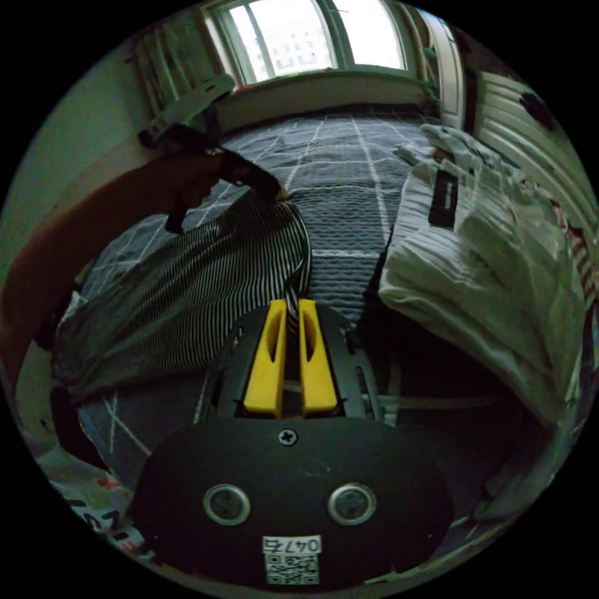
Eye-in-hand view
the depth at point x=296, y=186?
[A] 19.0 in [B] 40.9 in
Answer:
A
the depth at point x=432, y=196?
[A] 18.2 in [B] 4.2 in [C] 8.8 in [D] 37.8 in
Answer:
C
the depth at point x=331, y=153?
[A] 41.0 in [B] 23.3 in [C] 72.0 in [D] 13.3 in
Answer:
B
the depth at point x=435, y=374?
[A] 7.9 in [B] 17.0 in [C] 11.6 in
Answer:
A
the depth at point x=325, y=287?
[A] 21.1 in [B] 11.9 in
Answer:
B
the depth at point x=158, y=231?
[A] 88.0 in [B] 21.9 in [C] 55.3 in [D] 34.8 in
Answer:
B
